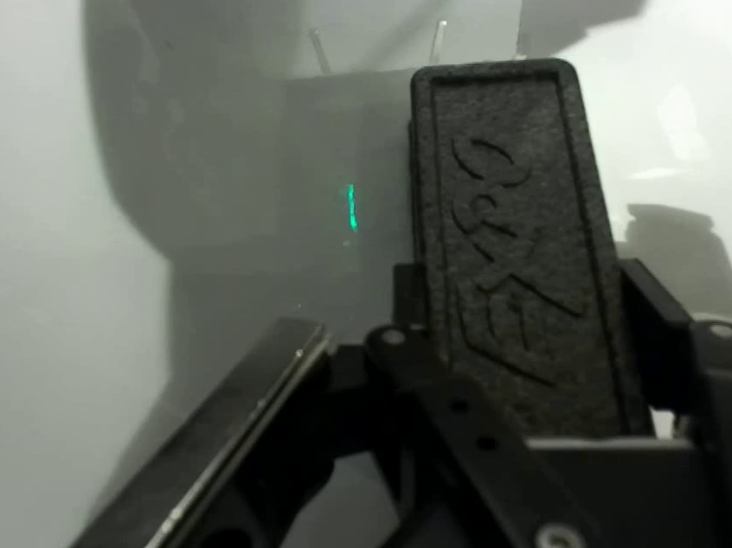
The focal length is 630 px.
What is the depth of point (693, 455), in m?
0.09
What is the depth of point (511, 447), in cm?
8.6
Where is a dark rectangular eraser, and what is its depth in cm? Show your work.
Position in the image: (507, 186)
Opposite edges: (423, 275), (611, 236)
Apparent size = sqrt((611 - 423)**2 + (275 - 236)**2) = 192 px
Actual size ~ 5.0 cm
Depth = focal length * actual size / apparent size = 630 * 5.0 / 192 = 16.4 cm
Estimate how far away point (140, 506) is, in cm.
8.0
